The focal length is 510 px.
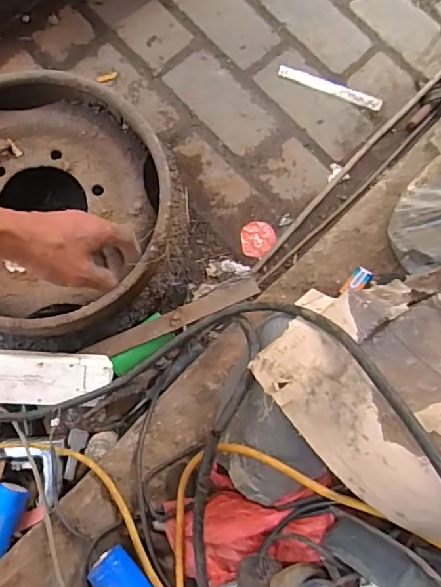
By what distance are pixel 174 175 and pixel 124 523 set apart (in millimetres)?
534

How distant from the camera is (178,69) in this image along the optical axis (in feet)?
3.220

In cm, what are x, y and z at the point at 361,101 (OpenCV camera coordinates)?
(26.2, -35.9, 100.5)

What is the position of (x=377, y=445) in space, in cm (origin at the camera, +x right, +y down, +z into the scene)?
(15.7, 15.4, 52.0)

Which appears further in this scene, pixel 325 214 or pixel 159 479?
pixel 325 214

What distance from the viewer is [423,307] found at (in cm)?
57.3

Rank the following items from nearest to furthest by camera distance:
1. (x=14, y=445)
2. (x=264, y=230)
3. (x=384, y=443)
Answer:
(x=384, y=443) → (x=14, y=445) → (x=264, y=230)

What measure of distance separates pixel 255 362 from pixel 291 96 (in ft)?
2.046

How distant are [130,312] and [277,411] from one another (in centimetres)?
31.2

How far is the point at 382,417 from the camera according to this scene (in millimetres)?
536

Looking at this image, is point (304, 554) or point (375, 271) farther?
point (375, 271)

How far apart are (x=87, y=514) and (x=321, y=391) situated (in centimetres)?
33.5

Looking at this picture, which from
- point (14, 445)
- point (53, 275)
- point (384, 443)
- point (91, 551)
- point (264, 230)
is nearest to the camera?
point (53, 275)

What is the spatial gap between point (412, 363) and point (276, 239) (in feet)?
1.361

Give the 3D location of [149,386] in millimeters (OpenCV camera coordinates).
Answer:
(-112, 147, 785)

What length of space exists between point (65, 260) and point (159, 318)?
1.117 feet

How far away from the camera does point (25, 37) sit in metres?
0.976

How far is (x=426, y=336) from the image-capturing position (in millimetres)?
561

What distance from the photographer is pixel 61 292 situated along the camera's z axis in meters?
0.727

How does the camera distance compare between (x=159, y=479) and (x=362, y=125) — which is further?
(x=362, y=125)

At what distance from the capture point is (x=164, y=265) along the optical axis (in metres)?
0.781

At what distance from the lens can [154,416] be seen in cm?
67.7

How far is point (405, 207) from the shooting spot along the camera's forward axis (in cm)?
73.6
